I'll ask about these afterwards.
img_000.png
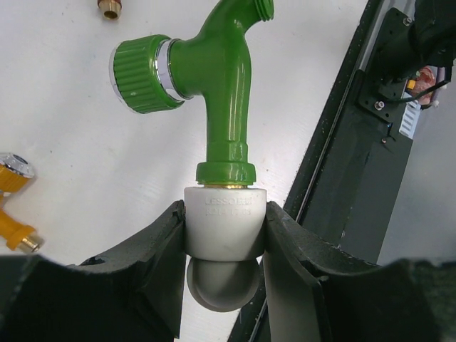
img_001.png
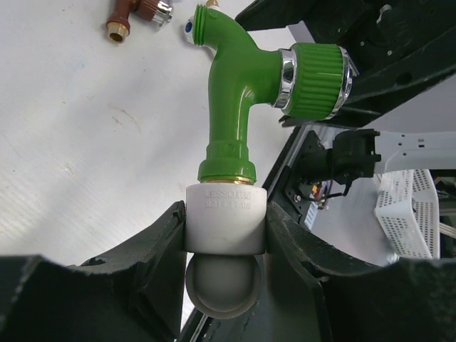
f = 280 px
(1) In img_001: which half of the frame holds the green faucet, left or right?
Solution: Right
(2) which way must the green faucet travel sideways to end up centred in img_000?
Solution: Right
